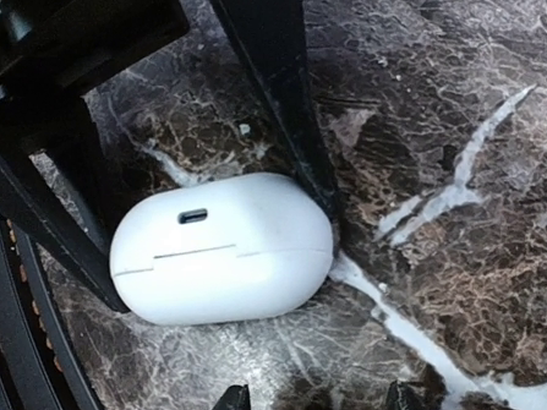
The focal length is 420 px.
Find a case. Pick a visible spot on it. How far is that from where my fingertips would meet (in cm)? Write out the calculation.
Where the fingertips would meet: at (317, 404), depth: about 9.4 cm
Case: at (220, 246), depth: about 10.2 cm
Ahead = object depth - fingertip depth = 10.2 - 9.4 = 0.8 cm
Right of the fingertips: about -2.4 cm
Down from the fingertips: about -3.8 cm
Distance = sqrt(ahead^2 + right^2 + down^2) = sqrt(0.8^2 + (-2.4)^2 + (-3.8)^2) = 4.6 cm
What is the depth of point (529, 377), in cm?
9.7
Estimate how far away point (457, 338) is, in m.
0.105
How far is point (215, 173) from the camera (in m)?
0.138
